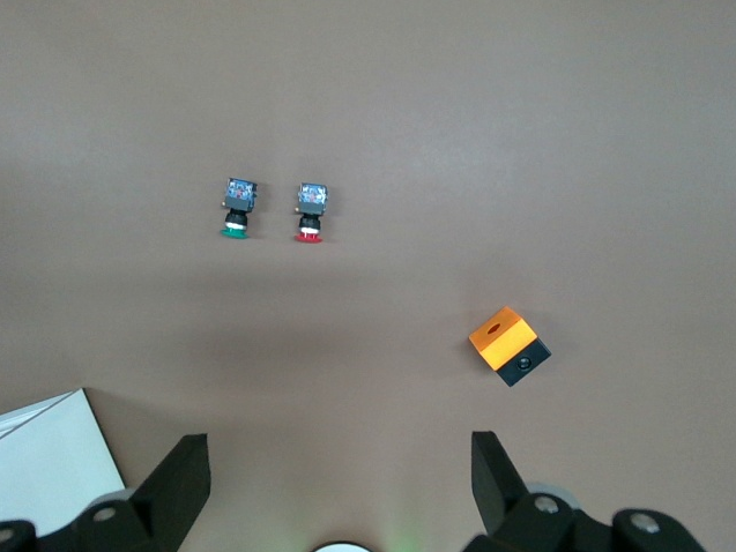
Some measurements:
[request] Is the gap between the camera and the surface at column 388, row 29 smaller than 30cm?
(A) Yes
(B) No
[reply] (B) No
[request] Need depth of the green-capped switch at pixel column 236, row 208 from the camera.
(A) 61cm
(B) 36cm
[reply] (A) 61cm
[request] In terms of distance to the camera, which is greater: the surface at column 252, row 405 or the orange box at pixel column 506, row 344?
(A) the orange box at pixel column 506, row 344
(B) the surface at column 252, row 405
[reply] (B) the surface at column 252, row 405
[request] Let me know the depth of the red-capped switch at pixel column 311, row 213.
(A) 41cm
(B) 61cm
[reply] (B) 61cm
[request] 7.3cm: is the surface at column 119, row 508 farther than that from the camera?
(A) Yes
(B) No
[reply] (A) Yes
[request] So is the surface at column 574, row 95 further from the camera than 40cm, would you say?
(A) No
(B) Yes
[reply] (B) Yes
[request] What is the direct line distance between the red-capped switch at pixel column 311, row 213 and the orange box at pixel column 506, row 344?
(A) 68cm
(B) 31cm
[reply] (B) 31cm
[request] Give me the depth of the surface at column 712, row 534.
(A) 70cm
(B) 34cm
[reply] (A) 70cm
